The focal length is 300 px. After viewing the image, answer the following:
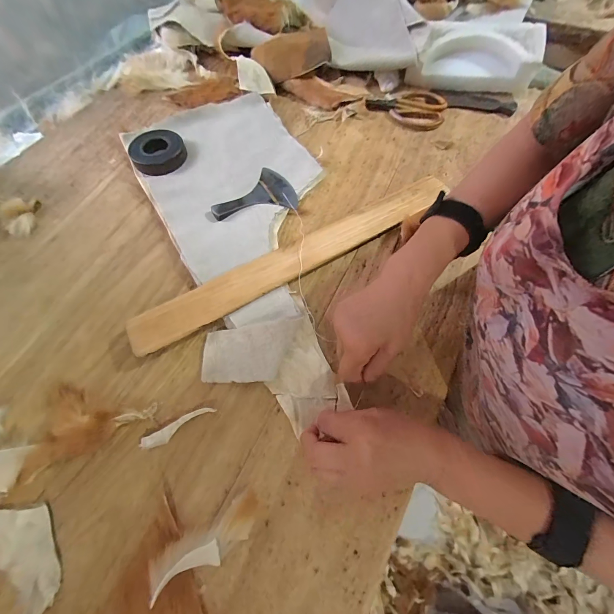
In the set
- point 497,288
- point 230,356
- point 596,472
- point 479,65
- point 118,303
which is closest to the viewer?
point 596,472

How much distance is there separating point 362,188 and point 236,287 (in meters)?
0.27

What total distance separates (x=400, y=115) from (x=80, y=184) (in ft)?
1.92

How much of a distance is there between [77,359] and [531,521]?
487 millimetres

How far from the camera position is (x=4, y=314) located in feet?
1.31

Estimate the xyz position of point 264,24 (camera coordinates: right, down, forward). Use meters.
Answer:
(-0.084, -0.565, 0.607)

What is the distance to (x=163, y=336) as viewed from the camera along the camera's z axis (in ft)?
1.17

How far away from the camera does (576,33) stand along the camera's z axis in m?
0.62

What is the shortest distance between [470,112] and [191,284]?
23.93 inches

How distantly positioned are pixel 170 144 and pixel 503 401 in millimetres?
581

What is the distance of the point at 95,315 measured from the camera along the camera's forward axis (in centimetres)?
40.4

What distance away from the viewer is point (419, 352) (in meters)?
0.37

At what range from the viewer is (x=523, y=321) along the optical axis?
0.759 feet

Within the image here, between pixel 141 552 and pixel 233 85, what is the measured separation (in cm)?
73.7

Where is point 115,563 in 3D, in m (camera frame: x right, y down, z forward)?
(-0.179, 0.240, 0.283)

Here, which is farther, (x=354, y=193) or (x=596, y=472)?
(x=354, y=193)

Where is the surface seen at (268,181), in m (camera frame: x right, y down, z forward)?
(-0.063, -0.205, 0.494)

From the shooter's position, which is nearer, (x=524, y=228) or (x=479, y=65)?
(x=524, y=228)

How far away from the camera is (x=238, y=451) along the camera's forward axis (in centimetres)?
32.6

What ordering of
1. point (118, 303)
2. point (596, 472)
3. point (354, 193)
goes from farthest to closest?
1. point (354, 193)
2. point (118, 303)
3. point (596, 472)

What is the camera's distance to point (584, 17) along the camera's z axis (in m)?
0.63

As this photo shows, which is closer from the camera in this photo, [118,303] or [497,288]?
[497,288]

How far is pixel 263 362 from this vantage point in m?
0.35
